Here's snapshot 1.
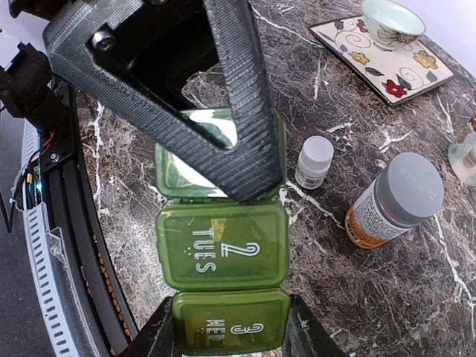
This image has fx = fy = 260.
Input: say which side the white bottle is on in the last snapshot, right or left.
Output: right
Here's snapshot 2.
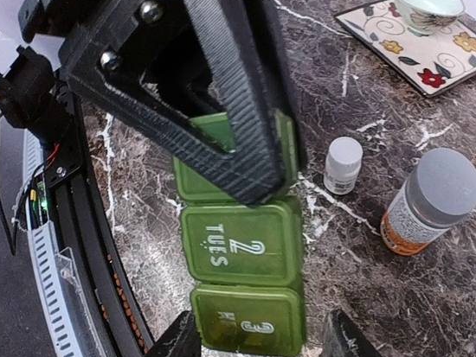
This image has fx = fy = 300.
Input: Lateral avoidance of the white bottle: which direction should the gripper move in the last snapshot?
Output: left
